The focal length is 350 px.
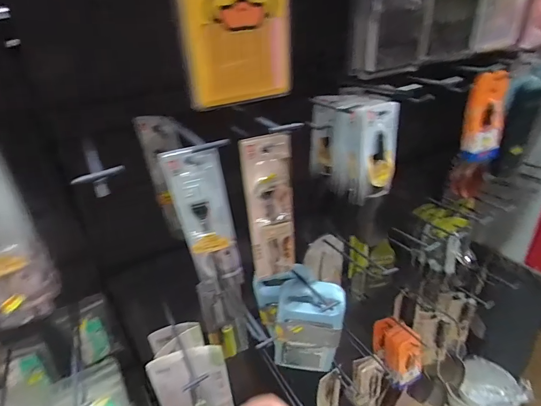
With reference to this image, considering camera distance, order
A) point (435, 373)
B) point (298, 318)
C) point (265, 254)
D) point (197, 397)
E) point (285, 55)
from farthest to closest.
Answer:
1. point (435, 373)
2. point (298, 318)
3. point (197, 397)
4. point (265, 254)
5. point (285, 55)

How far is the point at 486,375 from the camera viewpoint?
128.9 cm

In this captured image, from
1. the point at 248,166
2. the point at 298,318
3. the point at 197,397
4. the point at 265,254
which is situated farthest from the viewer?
the point at 298,318

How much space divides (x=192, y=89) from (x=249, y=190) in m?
0.153

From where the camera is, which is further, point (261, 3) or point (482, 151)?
point (482, 151)

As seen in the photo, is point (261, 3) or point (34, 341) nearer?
point (261, 3)

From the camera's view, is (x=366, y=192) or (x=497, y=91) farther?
(x=497, y=91)

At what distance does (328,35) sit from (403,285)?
0.769 m

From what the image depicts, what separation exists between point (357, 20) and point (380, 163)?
20.5 centimetres

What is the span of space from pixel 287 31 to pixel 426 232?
0.598 m

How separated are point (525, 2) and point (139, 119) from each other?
0.686 meters

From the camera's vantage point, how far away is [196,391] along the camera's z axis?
0.603 metres

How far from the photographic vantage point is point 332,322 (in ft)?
2.173

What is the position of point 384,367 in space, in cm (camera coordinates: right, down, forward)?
(27.1, 39.1, 83.4)

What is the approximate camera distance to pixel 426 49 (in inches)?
20.63

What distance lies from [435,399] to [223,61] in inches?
47.54

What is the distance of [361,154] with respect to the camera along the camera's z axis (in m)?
0.532

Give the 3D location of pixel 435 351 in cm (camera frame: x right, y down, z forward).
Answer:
(48.4, 43.7, 103.1)

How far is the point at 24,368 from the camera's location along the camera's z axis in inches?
22.87

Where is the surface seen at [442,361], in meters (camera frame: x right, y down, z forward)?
(0.516, 0.475, 1.053)

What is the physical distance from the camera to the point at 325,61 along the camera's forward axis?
698 millimetres

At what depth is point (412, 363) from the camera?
951mm

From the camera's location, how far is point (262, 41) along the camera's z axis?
395 mm
